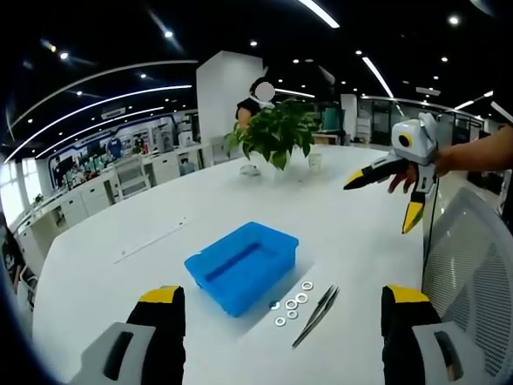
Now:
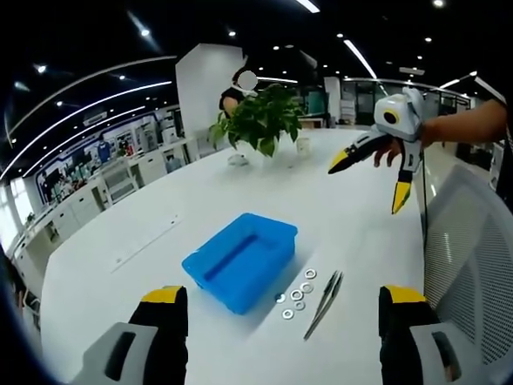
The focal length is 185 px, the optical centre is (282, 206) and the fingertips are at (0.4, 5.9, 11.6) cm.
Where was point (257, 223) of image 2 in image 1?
[261, 232]
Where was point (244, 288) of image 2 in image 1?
[241, 292]
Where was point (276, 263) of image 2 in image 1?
[275, 272]
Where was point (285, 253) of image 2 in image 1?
[284, 263]
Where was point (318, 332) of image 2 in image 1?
[308, 341]
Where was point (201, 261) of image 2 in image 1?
[203, 263]
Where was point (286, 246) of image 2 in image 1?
[287, 257]
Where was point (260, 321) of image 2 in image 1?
[252, 326]
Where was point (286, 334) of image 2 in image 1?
[276, 341]
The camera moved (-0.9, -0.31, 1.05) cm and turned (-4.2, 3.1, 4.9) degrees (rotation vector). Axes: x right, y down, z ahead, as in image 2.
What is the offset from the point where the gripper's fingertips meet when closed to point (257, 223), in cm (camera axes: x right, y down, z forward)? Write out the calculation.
Same point in image 1: (261, 232)
Lens distortion: small
Corrected for the turn = (261, 232) rotated by (4.2, -3.1, -4.9) degrees = (253, 221)
Shift in x = 253 - 257 = -4 px, too small to triangulate
Depth ~ 35.2 cm
Right of the camera ~ -4.9 cm
Down from the camera ~ 3.3 cm
From the fingertips = (right, down, depth) - fingertips = (-4.9, 3.3, 35.2) - (0.4, 5.9, 11.6) = (-5.3, -2.6, 23.6) cm
Would the fingertips close on that exact spot? no
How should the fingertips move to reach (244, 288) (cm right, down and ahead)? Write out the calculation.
Same point in image 1: (241, 292)
Lens distortion: small
Corrected for the turn = (241, 292) rotated by (4.2, -3.1, -4.9) degrees = (239, 280)
Shift in y = 280 - 288 = -8 px, too small to triangulate
Depth ~ 21.0 cm
Right of the camera ~ -4.8 cm
Down from the camera ~ 10.3 cm
From the fingertips = (right, down, depth) - fingertips = (-4.8, 10.3, 21.0) - (0.4, 5.9, 11.6) = (-5.2, 4.4, 9.4) cm
Would the fingertips close on that exact spot? no
